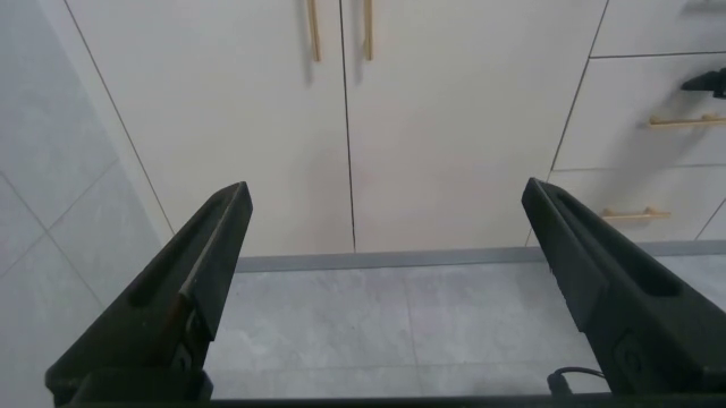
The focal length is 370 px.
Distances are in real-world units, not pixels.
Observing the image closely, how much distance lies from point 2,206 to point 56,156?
11.6 cm

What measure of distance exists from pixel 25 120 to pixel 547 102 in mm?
824

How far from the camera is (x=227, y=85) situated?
0.621 meters

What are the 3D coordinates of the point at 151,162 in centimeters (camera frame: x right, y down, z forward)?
(-40.3, -9.2, 70.5)

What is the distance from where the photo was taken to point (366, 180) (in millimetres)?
766

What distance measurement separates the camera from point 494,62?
2.016 feet

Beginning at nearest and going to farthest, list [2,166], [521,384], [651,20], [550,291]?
[2,166] < [651,20] < [521,384] < [550,291]

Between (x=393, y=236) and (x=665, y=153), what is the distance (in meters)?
0.611

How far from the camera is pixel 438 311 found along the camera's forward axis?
0.893m

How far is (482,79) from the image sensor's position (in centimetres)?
63.2

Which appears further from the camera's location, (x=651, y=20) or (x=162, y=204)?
(x=162, y=204)

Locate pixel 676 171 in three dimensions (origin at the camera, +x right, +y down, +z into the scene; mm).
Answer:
(705, -86, 797)

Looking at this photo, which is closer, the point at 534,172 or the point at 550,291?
the point at 534,172

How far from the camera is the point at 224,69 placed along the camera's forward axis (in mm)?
603

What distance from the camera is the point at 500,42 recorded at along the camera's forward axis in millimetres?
592

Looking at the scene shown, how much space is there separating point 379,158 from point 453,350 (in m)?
0.459

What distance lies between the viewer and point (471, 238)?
34.84 inches

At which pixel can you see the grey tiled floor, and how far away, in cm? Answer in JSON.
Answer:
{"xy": [374, 329], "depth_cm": 86.6}
